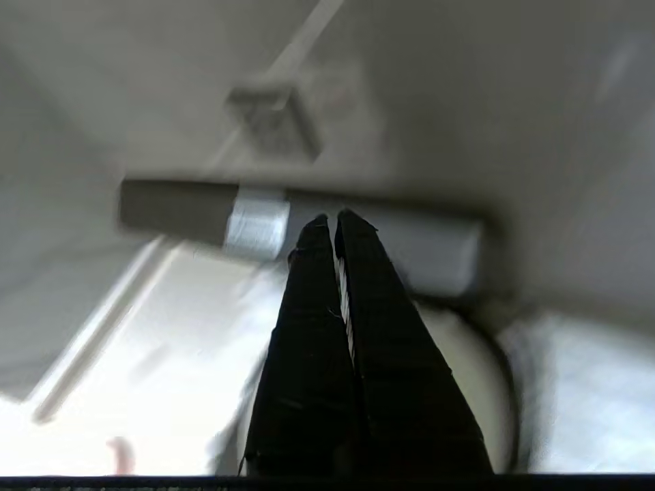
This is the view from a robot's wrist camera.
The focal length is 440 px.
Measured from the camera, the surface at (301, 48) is 413 millimeters away.
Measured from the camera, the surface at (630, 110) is 336 millimeters away.
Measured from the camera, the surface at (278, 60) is 434 millimeters away.
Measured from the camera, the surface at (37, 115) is 667 millimeters away.
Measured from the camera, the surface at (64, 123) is 704 millimeters away.
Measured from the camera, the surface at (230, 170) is 630 millimeters away.
